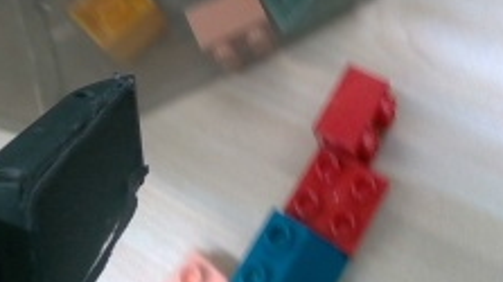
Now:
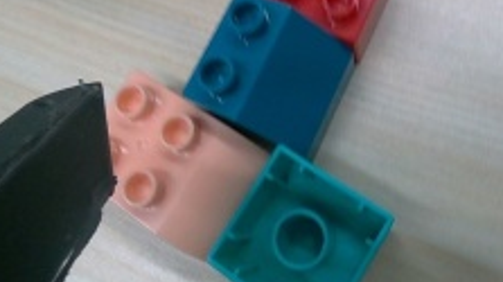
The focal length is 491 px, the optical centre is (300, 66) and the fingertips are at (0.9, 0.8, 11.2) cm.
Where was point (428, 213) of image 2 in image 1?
out of view
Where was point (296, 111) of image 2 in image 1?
out of view
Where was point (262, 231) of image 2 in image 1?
out of view
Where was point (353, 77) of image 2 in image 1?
[347, 270]
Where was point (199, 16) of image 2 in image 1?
[242, 199]
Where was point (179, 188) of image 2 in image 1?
out of view
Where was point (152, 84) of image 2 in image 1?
[204, 263]
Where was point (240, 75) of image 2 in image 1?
[269, 278]
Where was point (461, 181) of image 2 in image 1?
out of view
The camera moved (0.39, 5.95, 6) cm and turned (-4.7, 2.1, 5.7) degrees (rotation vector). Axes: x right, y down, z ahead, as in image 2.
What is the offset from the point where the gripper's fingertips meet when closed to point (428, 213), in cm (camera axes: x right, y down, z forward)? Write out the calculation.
Match in image 1: out of view, so can't triangulate
Estimated depth ≈ 13.0 cm
Right of the camera = (x - centre x) * depth / focal length = (428 - 300) * 13.0 / 491 = 3.4 cm
Down from the camera = (y - centre y) * depth / focal length = (213 - 66) * 13.0 / 491 = 3.9 cm
From the fingertips = (right, down, depth) - fingertips = (3.4, 3.9, 13.0) - (0.9, 0.8, 11.2) = (2.5, 3.1, 1.8) cm
Between the fingers? no
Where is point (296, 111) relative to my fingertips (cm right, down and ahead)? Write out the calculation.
Match in image 1: out of view, so can't triangulate
Estimated depth ≈ 12.5 cm
Right of the camera = (x - centre x) * depth / focal length = (296 - 300) * 12.5 / 491 = -0.1 cm
Down from the camera = (y - centre y) * depth / focal length = (111 - 66) * 12.5 / 491 = 1.1 cm
From the fingertips = (right, down, depth) - fingertips = (-0.1, 1.1, 12.5) - (0.9, 0.8, 11.2) = (-1.0, 0.3, 1.3) cm
Between the fingers? maybe
